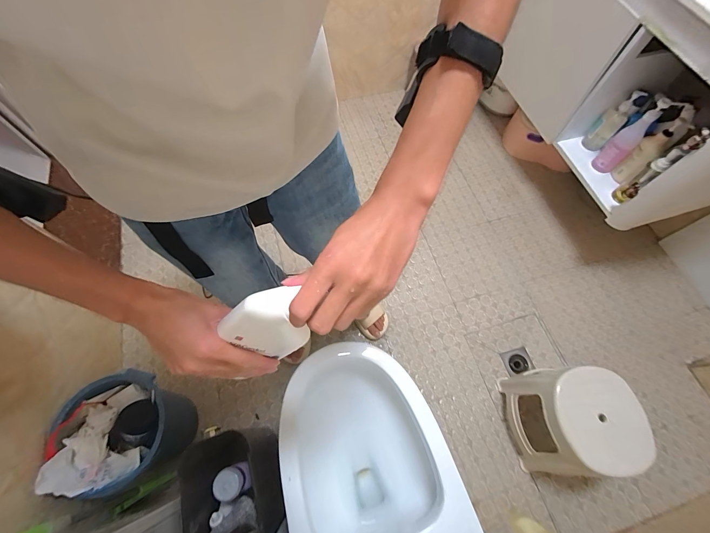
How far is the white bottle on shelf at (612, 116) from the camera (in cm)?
110.0
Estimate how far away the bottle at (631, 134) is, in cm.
103.2
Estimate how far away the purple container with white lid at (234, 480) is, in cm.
74.1
